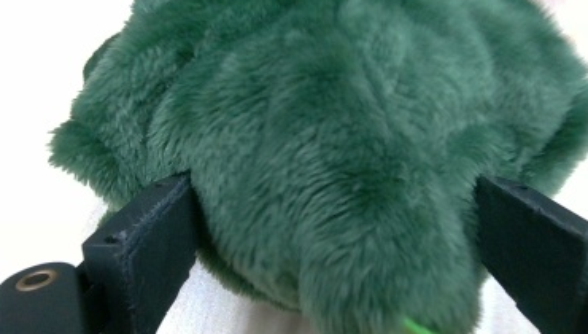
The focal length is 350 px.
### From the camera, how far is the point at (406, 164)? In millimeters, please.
The z-distance from the camera to the point at (406, 164) is 83 mm.

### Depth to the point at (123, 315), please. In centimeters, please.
Measured from the camera, the point at (123, 315) is 6.7 cm away.

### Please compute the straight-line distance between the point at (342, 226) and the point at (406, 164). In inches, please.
From the point at (342, 226) to the point at (406, 164) it is 0.9 in.

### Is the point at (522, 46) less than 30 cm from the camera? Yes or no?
Yes

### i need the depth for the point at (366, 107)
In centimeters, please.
The point at (366, 107) sits 8.5 cm from the camera.

